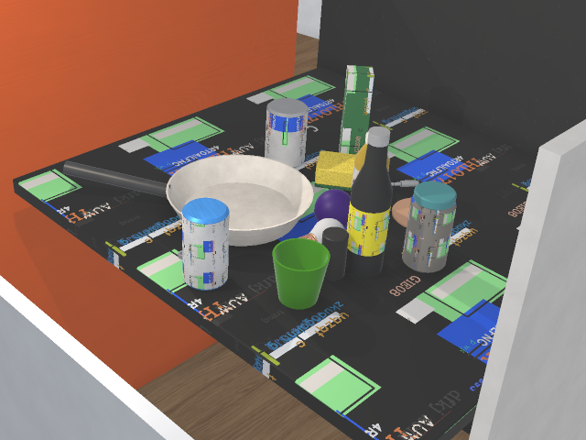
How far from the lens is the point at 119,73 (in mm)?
1664

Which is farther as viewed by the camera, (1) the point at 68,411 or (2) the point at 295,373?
(2) the point at 295,373

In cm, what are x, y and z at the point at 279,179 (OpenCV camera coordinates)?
(-2.3, -7.0, 147.4)

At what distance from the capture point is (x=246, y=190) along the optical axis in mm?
1472

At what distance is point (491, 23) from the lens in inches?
63.33

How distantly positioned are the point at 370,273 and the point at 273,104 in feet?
1.310

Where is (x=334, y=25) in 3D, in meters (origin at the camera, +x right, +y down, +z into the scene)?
(0.092, -0.430, 1.885)

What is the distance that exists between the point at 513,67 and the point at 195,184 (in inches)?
25.32

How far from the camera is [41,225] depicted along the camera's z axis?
1.680 m

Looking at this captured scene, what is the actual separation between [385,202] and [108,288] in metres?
0.883

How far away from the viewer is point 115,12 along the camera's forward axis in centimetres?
159.7

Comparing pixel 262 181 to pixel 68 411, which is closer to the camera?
pixel 68 411

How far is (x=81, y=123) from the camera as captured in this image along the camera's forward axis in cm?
164.6

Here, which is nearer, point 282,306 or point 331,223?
point 282,306

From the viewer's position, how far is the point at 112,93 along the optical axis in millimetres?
1672

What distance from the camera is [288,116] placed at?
148.9 centimetres

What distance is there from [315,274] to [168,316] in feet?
3.252
